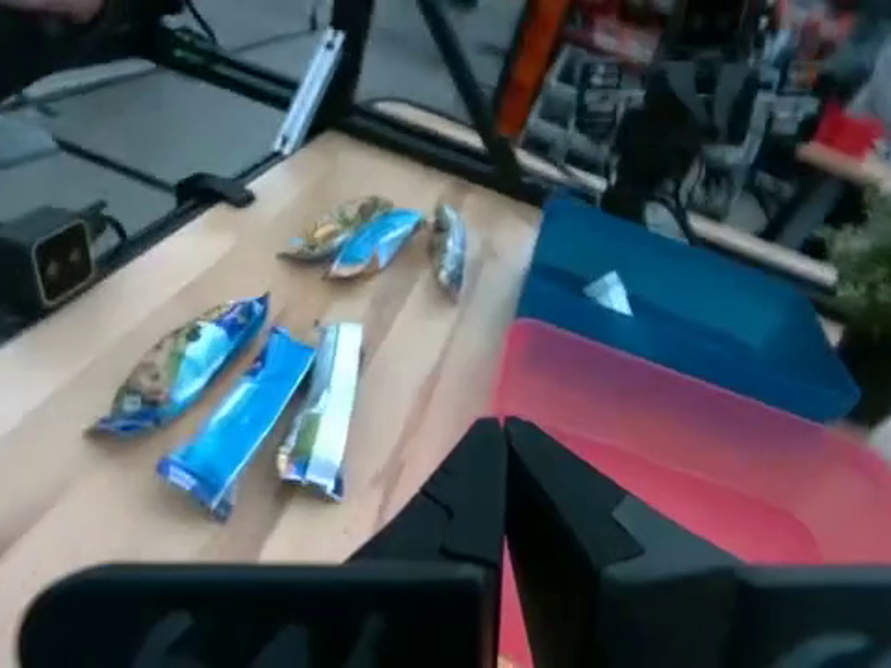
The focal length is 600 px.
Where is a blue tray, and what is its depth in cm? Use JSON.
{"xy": [724, 325], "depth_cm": 56.9}
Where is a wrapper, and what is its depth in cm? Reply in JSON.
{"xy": [201, 466], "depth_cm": 27.9}
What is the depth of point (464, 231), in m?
0.55
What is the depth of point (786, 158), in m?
2.02
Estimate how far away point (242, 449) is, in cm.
29.1
